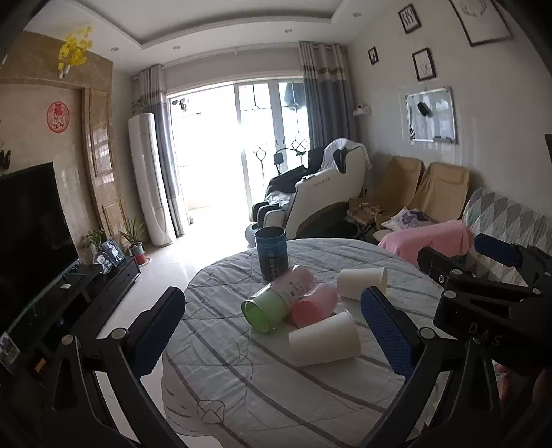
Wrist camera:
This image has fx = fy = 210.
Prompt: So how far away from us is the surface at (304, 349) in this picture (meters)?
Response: Approximately 0.236 meters.

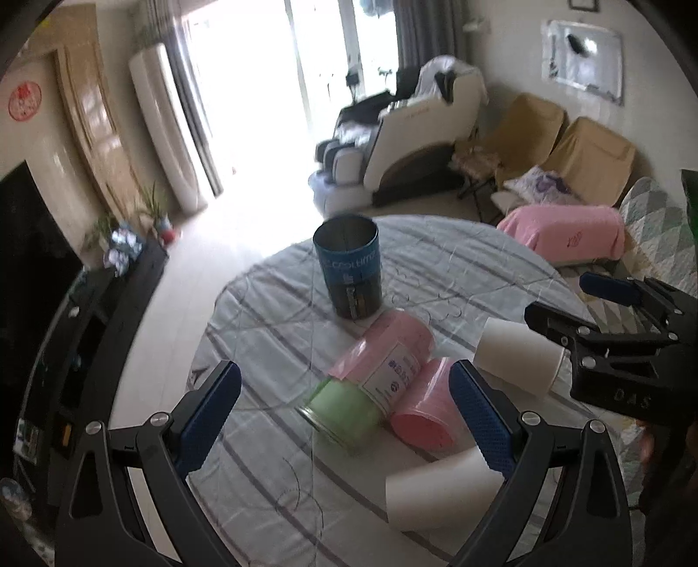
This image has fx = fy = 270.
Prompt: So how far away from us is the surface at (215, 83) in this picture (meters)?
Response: Approximately 1.982 meters.

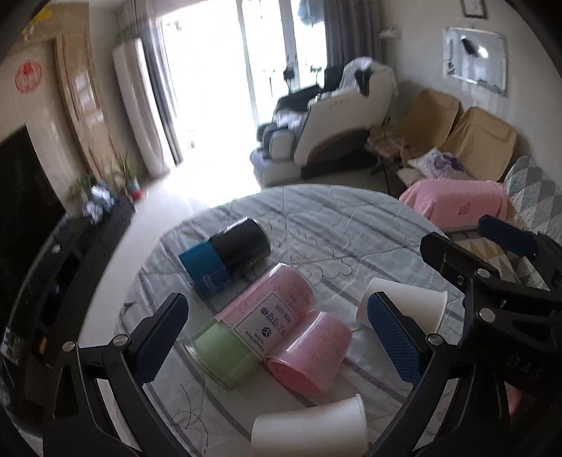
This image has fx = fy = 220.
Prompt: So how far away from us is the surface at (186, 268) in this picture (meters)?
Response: Approximately 0.235 meters.

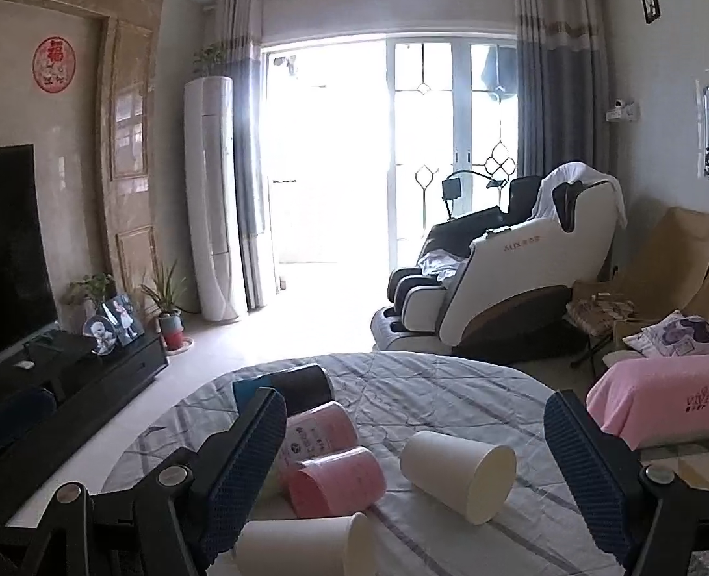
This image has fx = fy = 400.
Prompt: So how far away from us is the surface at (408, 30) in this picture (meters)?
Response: Approximately 2.447 meters.

